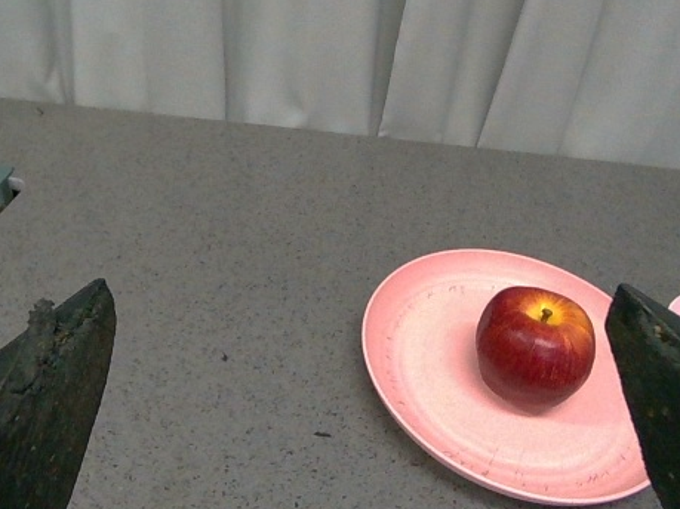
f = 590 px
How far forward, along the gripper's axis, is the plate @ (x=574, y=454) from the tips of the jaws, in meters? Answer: 0.173 m
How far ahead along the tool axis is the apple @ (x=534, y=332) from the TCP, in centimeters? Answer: 21.1 cm
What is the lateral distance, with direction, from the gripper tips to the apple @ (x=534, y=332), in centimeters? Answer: right by 14.3 cm
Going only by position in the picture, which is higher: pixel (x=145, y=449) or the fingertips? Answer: the fingertips
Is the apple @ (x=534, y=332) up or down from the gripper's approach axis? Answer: down
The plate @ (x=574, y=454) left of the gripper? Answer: nope
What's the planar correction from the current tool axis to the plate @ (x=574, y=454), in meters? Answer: right by 0.172 m, down by 0.280 m
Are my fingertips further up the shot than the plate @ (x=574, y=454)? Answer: yep
